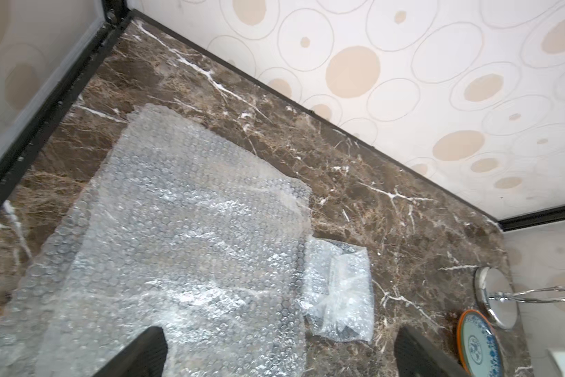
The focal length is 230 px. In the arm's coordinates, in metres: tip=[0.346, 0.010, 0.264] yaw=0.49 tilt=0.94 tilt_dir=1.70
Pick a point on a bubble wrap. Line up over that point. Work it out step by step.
Bubble wrap: pixel (174, 247)
Going straight down, the gripper lands at: (195, 318)
Offset right in the picture ~ -0.039 m
Offset up in the picture ~ 0.083 m
Picture right, in the arm's axes = (cos(yaw), sin(yaw)) = (cos(0.49), sin(0.49)) = (0.882, 0.471)
Picture up, in the arm's axes = (-sin(yaw), cos(yaw)) = (-0.471, 0.882)
Move = offset right * picture right + offset up * picture up = -0.039 * (0.882, 0.471) + 0.083 * (-0.471, 0.882) = (-0.073, 0.055) m
Target = tip + move = (0.346, 0.010) + (-0.073, 0.055) = (0.273, 0.065) m
Distance to move = sqrt((-0.073)**2 + 0.055**2) = 0.091 m
Lined up before the move (within 0.02 m)? 0.091 >= 0.02, so no
